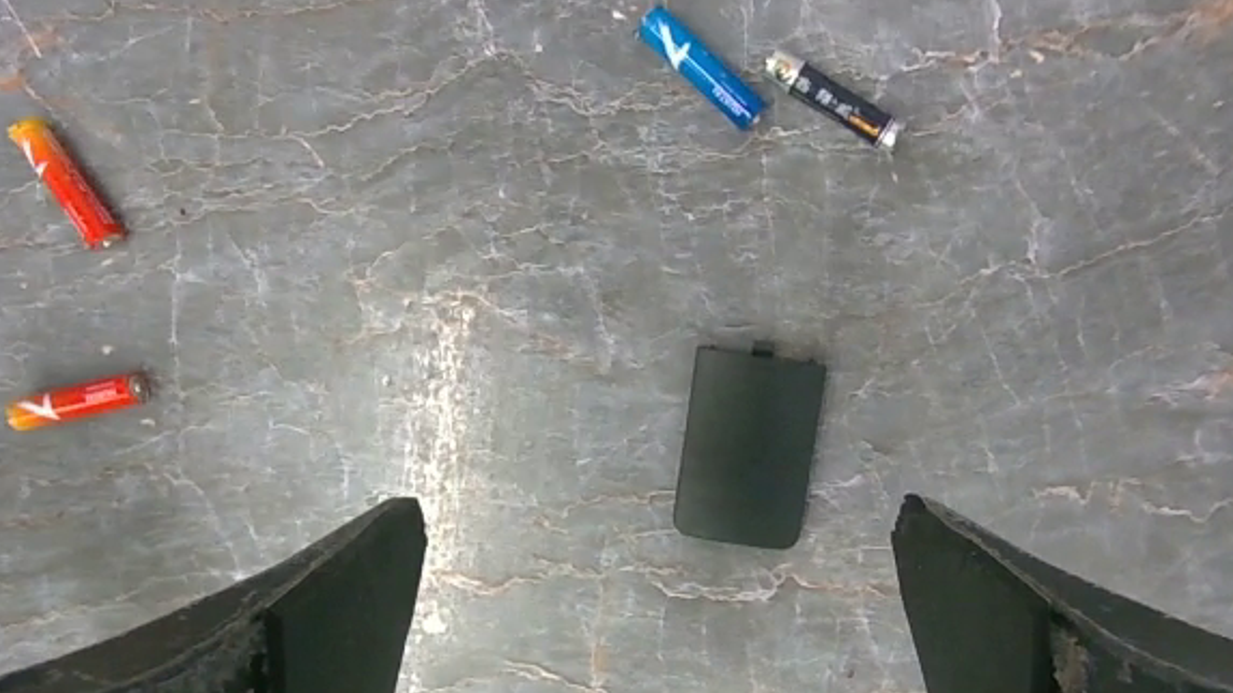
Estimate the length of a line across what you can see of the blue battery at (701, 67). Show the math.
Real size ≈ 4.2 cm
Edge pixels: (644, 15), (756, 117)
Size in pixels = √((756 - 644)² + (117 - 15)²) = 151 px
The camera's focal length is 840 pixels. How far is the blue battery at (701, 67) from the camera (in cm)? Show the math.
Distance = focal length × real size / size in pixels = 840 × 4.2 / 151 = 23.4 cm
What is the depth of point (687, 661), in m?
0.260
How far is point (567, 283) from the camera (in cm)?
25.2
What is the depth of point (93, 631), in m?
0.275
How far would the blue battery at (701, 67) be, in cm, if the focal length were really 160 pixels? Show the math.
Distance = focal length × real size / size in pixels = 160 × 4.2 / 151 = 4.5 cm
